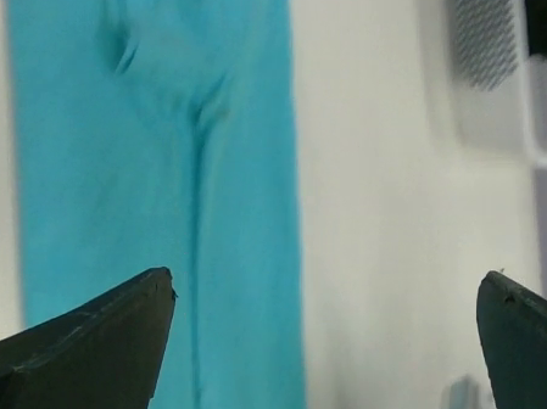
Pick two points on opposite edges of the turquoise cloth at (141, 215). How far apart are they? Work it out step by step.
True size ≈ 21.3 cm
Opposite edges: (21, 220), (298, 209)
Apparent size = √((298 - 21)² + (220 - 209)²) = 277 px
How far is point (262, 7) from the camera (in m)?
0.44
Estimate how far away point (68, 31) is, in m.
0.34
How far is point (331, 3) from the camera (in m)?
0.51
